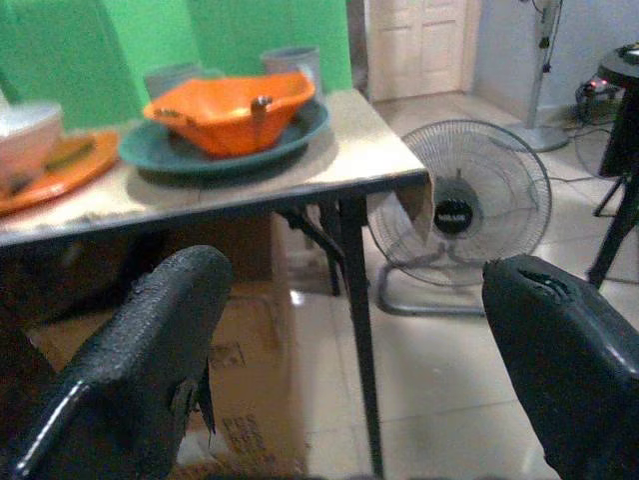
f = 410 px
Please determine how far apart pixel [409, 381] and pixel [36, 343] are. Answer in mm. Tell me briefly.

Just about 741 mm.

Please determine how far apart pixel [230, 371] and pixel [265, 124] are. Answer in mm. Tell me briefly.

Just about 379 mm.

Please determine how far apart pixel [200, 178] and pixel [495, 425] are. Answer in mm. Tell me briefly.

Just about 788 mm.

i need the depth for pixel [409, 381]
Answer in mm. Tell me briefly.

The depth is 955 mm.

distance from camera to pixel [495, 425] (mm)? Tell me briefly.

Somewhere near 846 mm.

